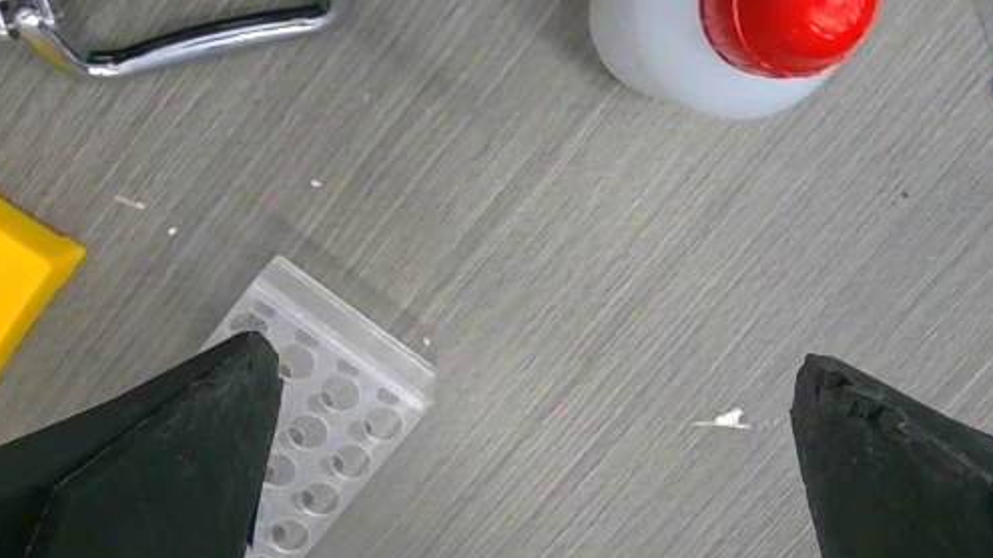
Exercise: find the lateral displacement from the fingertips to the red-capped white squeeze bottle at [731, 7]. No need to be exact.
Probably 4 centimetres to the right.

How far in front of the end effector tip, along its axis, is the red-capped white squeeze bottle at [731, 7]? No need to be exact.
Around 8 centimetres to go.

